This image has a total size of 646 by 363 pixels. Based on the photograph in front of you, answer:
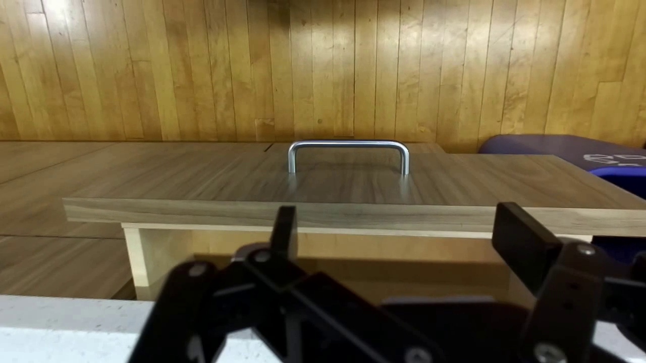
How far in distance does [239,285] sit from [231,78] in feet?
3.368

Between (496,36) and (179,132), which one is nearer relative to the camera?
(496,36)

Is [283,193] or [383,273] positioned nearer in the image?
[283,193]

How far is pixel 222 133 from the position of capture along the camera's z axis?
1109 millimetres

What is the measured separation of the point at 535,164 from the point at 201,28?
946 millimetres

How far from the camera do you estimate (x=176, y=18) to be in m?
1.016

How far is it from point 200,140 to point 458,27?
2.597 feet

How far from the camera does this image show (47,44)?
1070 mm

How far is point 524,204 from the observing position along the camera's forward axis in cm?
26.6

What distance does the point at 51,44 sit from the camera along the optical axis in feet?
3.507

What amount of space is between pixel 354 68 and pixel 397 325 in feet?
3.288

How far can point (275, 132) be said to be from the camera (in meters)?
1.093

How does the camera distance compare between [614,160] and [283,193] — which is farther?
[614,160]

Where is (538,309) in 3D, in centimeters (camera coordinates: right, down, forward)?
(4.8, 2.9, 8.4)

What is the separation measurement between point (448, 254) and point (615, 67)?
92.2 centimetres

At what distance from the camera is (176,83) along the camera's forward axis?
3.524 feet

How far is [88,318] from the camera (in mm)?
268

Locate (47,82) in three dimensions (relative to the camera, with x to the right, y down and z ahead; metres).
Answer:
(-0.830, -0.296, 1.106)

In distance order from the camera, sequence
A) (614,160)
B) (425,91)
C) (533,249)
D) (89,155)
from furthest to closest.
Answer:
1. (425,91)
2. (89,155)
3. (614,160)
4. (533,249)

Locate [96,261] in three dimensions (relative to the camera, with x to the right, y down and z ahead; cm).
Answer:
(-24.7, 8.7, 39.9)

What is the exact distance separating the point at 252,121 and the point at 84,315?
0.864 m

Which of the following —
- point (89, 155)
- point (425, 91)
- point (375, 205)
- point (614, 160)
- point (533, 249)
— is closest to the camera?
point (533, 249)

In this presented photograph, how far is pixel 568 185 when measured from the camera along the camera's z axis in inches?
12.01
